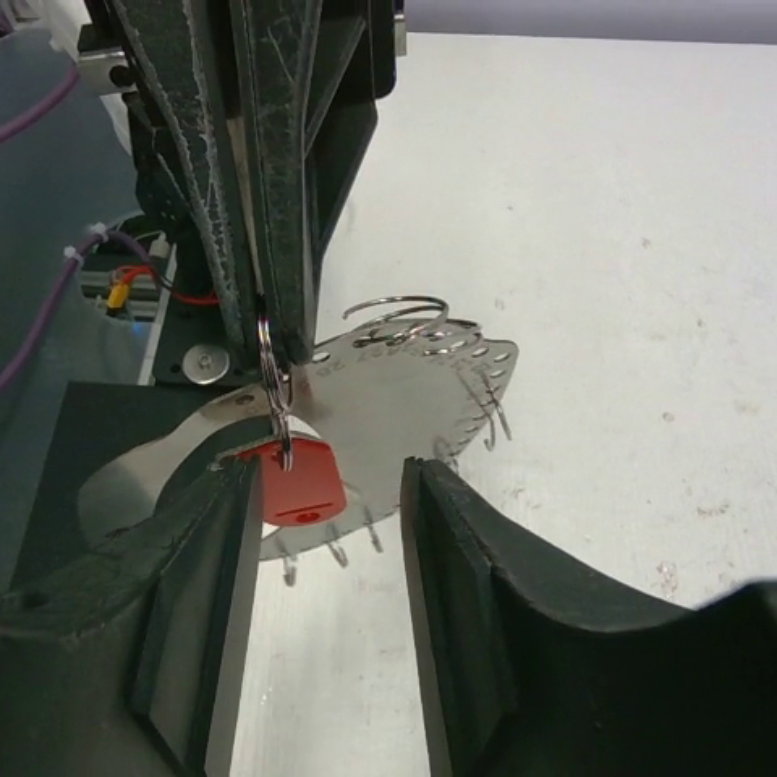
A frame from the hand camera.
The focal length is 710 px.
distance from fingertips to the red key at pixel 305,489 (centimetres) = 0.6
